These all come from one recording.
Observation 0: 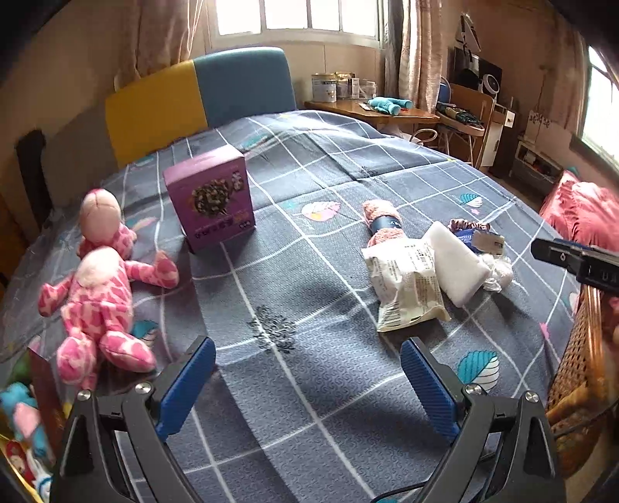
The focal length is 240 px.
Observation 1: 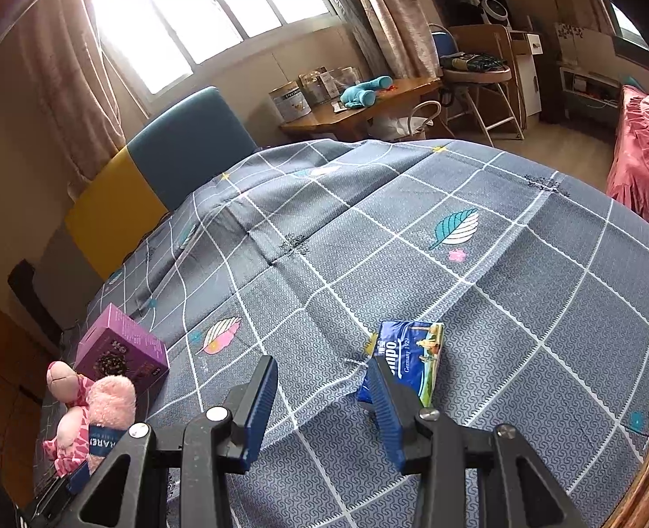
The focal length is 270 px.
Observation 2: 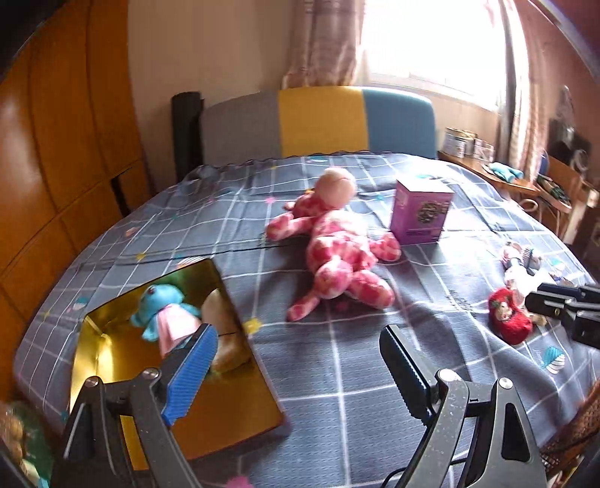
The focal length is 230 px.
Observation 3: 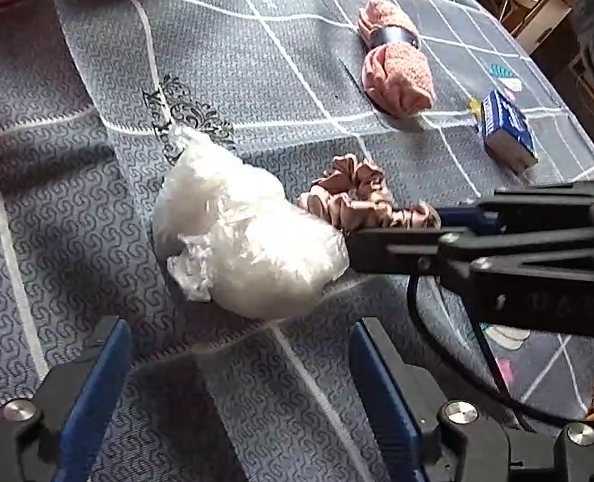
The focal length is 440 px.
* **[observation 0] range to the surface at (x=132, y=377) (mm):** 190
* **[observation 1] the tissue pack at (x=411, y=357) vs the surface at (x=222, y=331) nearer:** tissue pack at (x=411, y=357)
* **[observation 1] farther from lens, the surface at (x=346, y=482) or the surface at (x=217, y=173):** surface at (x=217, y=173)
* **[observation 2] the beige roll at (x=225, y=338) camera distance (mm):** 257
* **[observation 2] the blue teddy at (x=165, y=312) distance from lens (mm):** 272
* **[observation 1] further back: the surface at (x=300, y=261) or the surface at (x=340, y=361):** surface at (x=300, y=261)
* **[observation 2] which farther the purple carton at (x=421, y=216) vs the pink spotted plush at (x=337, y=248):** purple carton
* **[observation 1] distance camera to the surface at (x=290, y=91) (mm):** 946
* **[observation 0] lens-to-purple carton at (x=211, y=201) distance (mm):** 275
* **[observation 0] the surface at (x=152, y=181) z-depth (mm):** 495
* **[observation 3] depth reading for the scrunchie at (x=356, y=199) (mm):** 202
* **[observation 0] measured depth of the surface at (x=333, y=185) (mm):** 425
